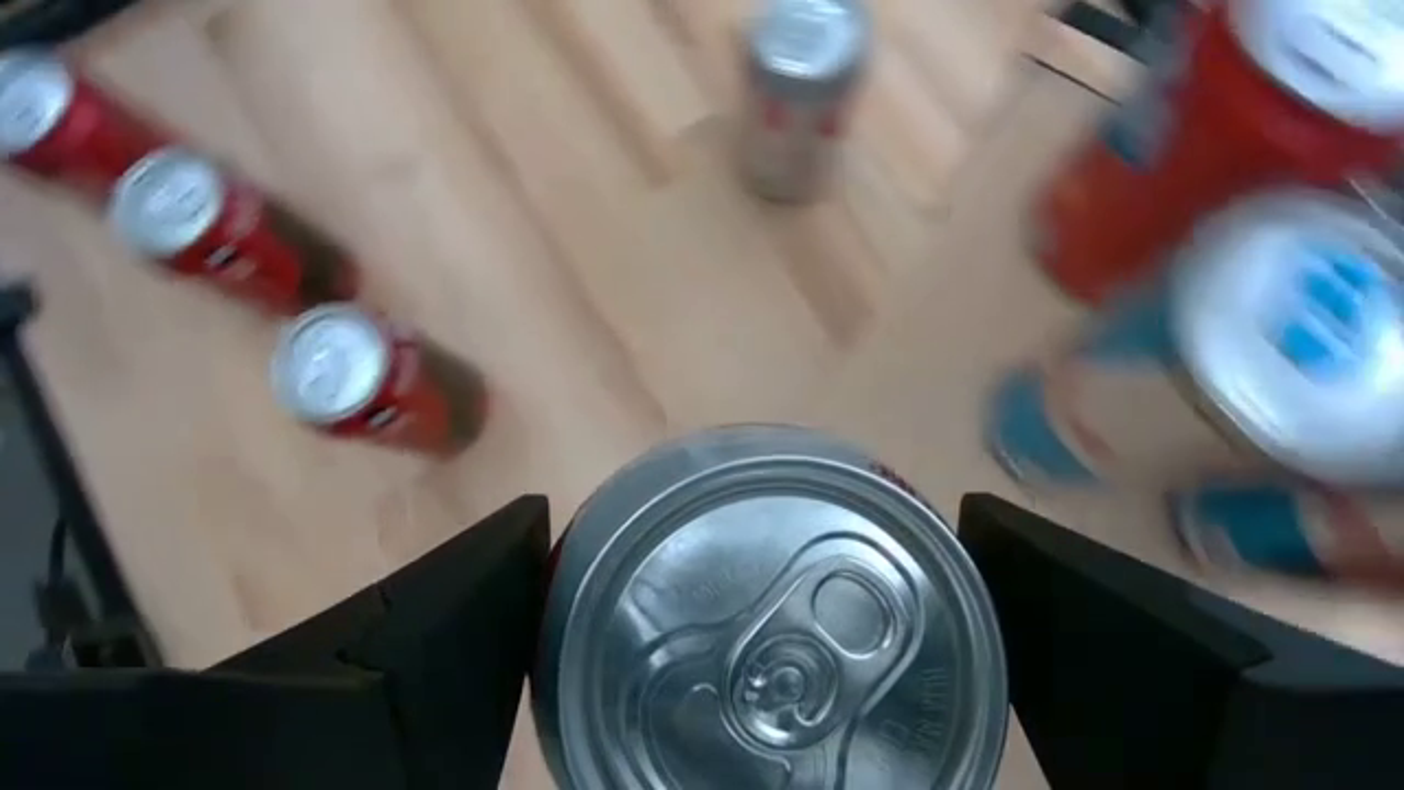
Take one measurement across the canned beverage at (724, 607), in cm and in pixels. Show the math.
Physical size ≈ 5.4 cm
Edge pixels: (547, 607), (992, 607)
Size in the image = 992 - 547 = 445 px
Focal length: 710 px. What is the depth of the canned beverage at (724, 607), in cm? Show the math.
Distance = focal length × physical size / size in the image = 710 × 5.4 / 445 = 8.6 cm
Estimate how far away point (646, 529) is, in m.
0.085
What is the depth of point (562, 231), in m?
0.454
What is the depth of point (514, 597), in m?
0.087
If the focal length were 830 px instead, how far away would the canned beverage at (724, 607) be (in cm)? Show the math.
Distance = focal length × physical size / size in the image = 830 × 5.4 / 445 = 10.1 cm
